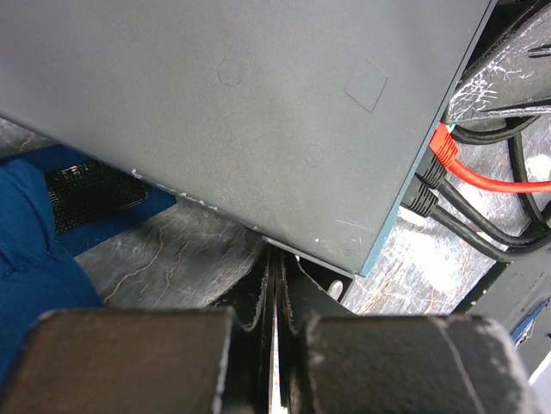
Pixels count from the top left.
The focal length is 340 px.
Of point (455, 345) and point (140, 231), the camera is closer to point (455, 345).
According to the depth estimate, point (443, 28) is 11.4 centimetres from the camera.
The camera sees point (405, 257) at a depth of 19.1 centimetres.
